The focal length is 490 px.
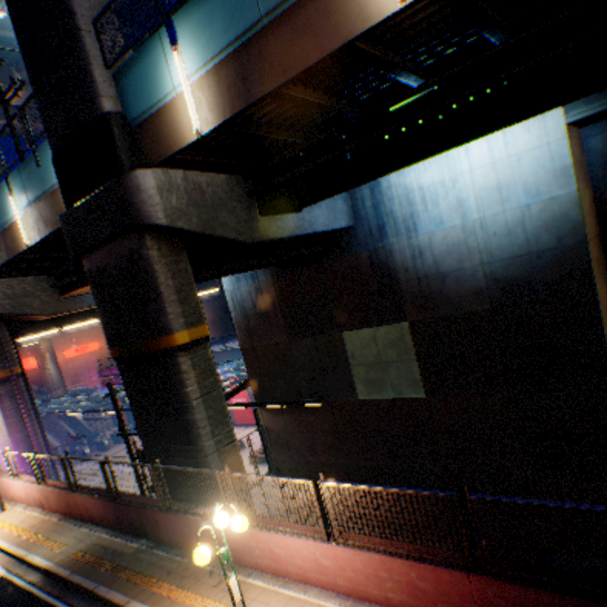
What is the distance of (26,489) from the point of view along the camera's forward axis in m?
16.9

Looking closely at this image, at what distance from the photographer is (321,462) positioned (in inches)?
909

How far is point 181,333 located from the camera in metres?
12.9

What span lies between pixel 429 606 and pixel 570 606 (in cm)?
207

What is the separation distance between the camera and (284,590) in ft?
29.4

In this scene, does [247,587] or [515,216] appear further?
[515,216]

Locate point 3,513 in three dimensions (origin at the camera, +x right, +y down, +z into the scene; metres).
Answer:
(-11.35, 7.96, 17.00)

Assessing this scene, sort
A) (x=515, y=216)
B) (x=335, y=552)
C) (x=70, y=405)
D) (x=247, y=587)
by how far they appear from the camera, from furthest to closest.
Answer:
(x=70, y=405) > (x=515, y=216) > (x=247, y=587) > (x=335, y=552)

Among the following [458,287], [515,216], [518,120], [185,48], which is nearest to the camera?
[185,48]

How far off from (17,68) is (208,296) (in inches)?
1676

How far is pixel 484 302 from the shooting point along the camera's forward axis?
17.4 metres

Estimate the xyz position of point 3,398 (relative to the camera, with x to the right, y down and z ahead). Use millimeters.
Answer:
(-13941, 4410, 21365)

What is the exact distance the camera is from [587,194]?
16668mm

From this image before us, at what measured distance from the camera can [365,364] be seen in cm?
2061

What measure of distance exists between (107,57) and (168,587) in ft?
42.2

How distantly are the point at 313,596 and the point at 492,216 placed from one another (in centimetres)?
1288

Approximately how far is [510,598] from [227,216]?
36.7 feet

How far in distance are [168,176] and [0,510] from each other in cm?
1469

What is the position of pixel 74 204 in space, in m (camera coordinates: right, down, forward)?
(-6.55, -2.79, 13.81)

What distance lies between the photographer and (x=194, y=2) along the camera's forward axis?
1080 cm

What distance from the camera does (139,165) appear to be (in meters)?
12.8

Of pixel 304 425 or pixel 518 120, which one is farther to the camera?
pixel 304 425
